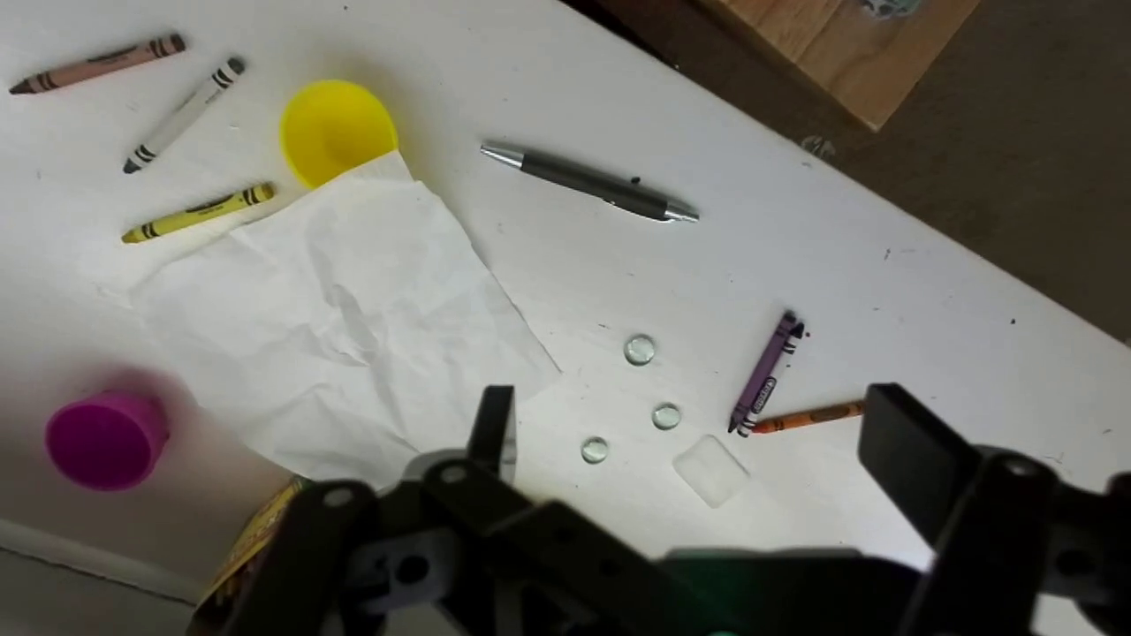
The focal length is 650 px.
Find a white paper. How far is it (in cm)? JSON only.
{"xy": [336, 323], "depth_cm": 39.2}
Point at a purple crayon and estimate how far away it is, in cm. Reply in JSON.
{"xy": [771, 354], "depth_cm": 43.4}
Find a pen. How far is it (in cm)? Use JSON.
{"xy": [543, 166], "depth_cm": 37.6}
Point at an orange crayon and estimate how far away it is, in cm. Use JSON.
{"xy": [831, 413], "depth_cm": 45.5}
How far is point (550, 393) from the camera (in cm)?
43.5
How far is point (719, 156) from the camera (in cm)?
39.2
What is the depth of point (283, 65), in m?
0.352
